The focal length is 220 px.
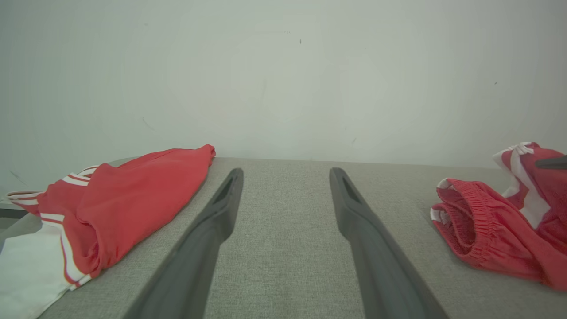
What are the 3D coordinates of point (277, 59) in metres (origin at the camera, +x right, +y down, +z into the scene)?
(-0.022, -0.274, 0.531)

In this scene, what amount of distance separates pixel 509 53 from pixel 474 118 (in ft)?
0.622

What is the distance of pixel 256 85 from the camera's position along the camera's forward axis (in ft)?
1.811

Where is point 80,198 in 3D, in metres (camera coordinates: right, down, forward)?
(-0.252, 0.036, 0.249)

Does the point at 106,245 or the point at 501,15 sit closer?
the point at 106,245

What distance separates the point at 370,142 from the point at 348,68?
0.222m

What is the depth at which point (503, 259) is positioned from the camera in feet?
0.701

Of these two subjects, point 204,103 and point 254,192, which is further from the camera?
point 204,103

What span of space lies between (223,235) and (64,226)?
251 millimetres

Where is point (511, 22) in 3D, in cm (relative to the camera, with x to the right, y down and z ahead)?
(60.1, -39.0, 52.3)

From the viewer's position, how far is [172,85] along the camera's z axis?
1.767ft

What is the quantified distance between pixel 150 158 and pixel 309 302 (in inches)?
15.77

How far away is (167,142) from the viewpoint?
59.7 cm

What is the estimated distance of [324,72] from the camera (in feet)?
1.803

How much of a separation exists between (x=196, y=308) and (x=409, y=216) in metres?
0.321

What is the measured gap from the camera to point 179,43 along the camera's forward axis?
1.648 ft

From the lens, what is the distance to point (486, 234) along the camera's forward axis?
8.66 inches

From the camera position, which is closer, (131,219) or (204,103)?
(131,219)

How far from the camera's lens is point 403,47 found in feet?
1.757

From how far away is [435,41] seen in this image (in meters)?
0.534

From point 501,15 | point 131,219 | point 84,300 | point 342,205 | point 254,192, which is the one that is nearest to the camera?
point 342,205

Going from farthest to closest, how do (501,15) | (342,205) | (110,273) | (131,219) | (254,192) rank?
(501,15) > (254,192) > (131,219) > (110,273) > (342,205)

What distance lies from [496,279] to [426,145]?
0.509 metres
